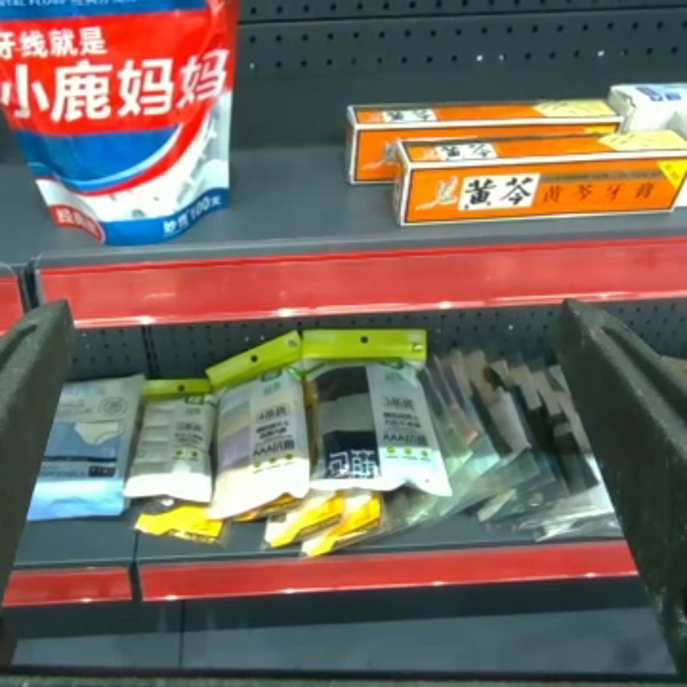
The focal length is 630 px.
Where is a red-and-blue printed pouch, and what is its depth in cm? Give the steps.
Location: (107, 105)
Opposite edges: (8, 123), (229, 123)
Apparent span = 229 - 8 = 221 px
True span ≈ 13.0 cm
Depth = focal length * true span / apparent span = 630 * 13.0 / 221 = 37.1 cm
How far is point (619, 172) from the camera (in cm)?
40.8
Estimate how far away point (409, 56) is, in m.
0.606
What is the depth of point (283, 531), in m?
0.711
